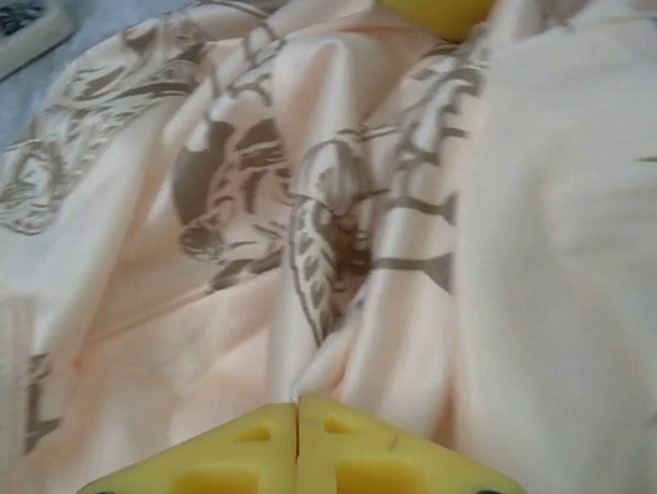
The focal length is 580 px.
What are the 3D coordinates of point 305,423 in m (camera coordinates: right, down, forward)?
(-0.003, 0.025, 0.083)

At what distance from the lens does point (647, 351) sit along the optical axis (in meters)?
0.10

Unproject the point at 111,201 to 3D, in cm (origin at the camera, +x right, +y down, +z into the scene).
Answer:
(-5.8, -1.2, 15.1)

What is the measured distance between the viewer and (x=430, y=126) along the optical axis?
11.4 centimetres

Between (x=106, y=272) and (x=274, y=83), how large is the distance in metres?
0.07

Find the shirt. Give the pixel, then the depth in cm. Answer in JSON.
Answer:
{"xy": [261, 198], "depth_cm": 15.6}

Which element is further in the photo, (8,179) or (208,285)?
(8,179)

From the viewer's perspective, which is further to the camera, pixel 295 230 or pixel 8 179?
pixel 8 179

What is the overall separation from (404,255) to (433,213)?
10 mm

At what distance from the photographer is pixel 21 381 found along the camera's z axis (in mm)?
130

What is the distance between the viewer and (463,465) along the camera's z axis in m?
0.07

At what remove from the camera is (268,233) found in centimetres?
15.8

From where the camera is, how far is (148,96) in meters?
0.18

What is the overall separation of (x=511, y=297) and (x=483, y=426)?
22 millimetres

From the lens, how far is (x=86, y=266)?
143mm

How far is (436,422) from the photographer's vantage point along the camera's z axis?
0.09 meters

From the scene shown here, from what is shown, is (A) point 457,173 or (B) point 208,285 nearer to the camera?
(A) point 457,173
